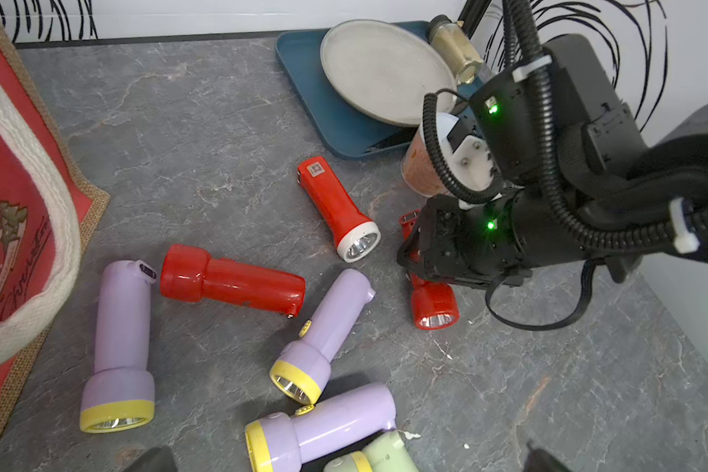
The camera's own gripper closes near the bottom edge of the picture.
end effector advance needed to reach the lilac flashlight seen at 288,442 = 0.117 meters
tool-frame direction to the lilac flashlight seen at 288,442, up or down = down
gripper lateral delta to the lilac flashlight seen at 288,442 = left 0.044 meters
